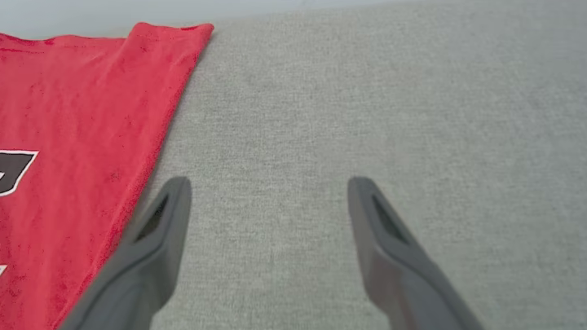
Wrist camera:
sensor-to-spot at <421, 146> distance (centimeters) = 24.2
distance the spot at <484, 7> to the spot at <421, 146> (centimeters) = 17.5
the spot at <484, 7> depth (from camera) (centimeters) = 34.0
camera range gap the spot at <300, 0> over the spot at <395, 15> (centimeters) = 17.8
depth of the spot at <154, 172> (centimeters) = 24.2
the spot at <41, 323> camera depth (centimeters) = 18.7
